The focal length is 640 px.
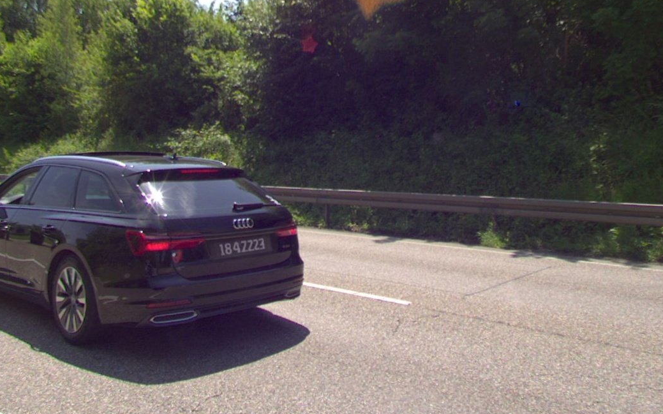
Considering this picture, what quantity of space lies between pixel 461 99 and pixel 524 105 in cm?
223

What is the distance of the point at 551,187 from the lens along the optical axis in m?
12.6

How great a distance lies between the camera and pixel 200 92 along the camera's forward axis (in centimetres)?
2322

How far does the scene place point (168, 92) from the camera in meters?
24.7

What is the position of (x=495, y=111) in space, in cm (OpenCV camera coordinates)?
(388, -222, 1507)

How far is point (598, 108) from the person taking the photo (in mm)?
13167

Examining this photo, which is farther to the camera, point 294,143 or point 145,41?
point 145,41

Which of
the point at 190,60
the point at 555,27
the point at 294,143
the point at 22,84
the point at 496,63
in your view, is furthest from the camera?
the point at 22,84

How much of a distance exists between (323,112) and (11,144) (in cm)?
2146

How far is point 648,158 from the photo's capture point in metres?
11.7

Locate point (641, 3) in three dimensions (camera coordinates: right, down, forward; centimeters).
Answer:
(586, -374, 1187)

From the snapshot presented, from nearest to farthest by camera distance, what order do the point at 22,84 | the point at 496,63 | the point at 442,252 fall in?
the point at 442,252 < the point at 496,63 < the point at 22,84

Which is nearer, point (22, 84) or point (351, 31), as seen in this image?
point (351, 31)

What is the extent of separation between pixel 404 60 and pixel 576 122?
6025 millimetres

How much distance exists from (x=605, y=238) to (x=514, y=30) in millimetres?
5840

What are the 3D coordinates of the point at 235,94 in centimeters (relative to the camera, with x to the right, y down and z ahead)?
(-329, -375, 2151)

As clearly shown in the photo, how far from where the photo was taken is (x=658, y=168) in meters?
11.6

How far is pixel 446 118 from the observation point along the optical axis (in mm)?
16146

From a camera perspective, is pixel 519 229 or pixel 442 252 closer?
pixel 442 252

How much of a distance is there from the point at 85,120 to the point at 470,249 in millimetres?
23863

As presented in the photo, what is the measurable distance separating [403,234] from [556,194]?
2973 mm

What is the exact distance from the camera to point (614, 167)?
12.1 m

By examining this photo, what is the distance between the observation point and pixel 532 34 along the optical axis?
1302 centimetres
